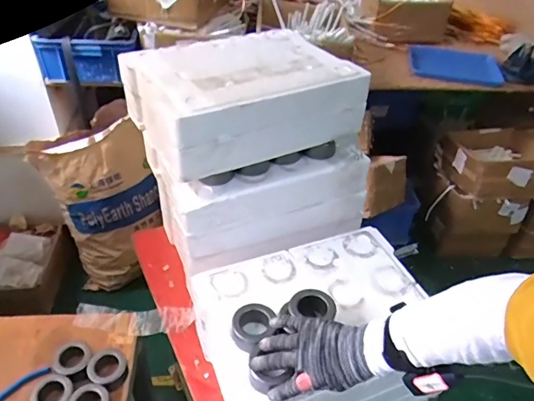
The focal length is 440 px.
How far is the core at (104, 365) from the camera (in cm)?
83.7
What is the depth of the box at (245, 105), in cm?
84.8
